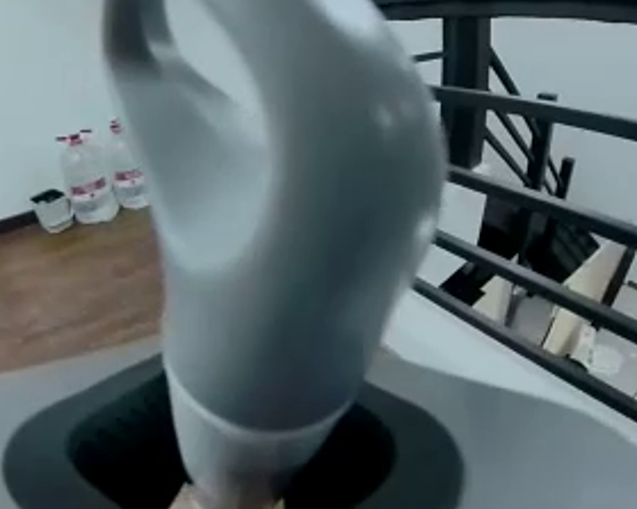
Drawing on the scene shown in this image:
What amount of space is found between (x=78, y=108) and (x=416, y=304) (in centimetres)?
194.9

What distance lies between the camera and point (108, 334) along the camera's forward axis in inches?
43.55

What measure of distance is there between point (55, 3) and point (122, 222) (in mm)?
1297

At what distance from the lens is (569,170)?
3883 mm

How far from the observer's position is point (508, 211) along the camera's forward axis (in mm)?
3167

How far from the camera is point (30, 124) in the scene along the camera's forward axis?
55.08 inches

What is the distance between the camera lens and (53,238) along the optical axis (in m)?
1.568

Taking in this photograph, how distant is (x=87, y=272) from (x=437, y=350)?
1.406 meters

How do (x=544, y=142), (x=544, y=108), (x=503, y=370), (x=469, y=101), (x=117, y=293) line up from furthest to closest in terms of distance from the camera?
(x=544, y=142)
(x=117, y=293)
(x=503, y=370)
(x=469, y=101)
(x=544, y=108)

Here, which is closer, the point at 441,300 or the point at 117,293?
the point at 441,300

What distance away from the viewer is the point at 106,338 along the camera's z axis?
108.9cm

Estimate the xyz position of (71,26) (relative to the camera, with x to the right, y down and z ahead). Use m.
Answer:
(-1.307, -1.182, 1.268)

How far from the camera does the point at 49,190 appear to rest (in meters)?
1.646

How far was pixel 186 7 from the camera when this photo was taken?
5.252 feet

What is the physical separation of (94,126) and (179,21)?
832 millimetres

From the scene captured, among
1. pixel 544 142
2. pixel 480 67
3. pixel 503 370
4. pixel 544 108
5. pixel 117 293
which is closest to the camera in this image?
pixel 544 108

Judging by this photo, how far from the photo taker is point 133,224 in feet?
5.550

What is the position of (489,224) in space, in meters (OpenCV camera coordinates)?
(1.641, -0.228, 3.266)

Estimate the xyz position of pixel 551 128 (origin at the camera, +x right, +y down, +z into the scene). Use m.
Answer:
(2.052, -0.955, 2.669)

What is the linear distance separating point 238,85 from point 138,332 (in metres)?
1.734

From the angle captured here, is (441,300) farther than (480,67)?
No

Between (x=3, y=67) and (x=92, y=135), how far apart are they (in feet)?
2.099
